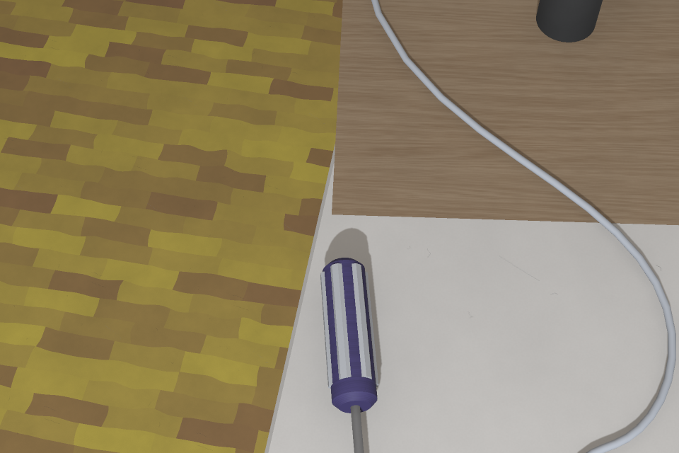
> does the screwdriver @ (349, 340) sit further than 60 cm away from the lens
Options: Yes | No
No
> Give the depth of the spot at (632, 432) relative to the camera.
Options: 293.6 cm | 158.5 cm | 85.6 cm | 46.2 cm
46.2 cm
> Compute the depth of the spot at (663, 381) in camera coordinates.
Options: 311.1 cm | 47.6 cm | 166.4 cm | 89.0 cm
47.6 cm
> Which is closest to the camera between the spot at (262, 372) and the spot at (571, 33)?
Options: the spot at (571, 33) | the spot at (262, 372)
the spot at (571, 33)
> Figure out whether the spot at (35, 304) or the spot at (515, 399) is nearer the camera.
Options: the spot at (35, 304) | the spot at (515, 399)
the spot at (515, 399)
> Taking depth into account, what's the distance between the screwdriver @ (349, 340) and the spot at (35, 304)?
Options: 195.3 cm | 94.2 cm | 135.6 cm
94.2 cm
